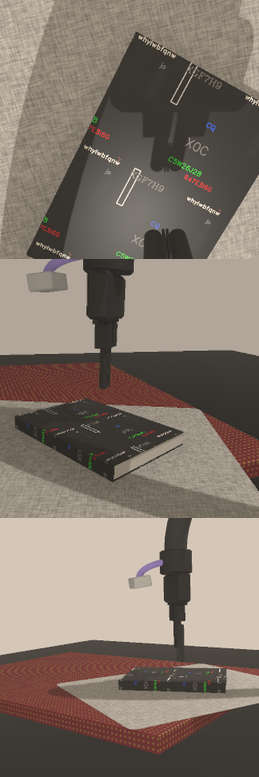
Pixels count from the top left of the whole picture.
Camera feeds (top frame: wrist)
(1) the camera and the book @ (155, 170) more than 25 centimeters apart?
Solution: No.
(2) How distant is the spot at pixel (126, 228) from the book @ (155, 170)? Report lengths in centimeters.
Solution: 6.2 centimeters.
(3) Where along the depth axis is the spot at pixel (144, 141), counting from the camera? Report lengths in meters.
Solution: 0.196 meters.
